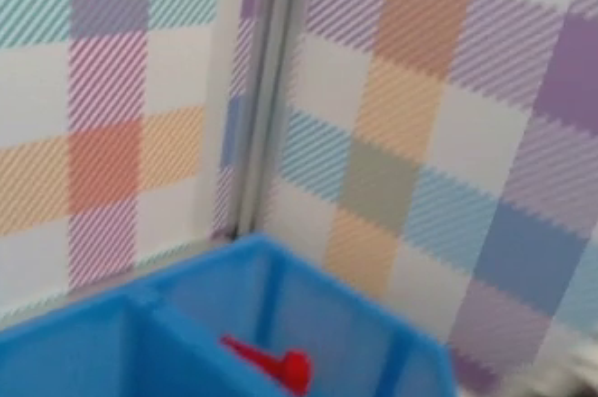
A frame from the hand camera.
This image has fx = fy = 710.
### If I add a logo on one half, which half makes it overlap the small blue square at [530, 257], right or left?
1. left
2. right
2. right

### Suppose the small blue square at [530, 257] and a cup placed at the exact middle of the image trade positions. Which way does the small blue square at [530, 257] travel, left or right?
1. left
2. right
1. left

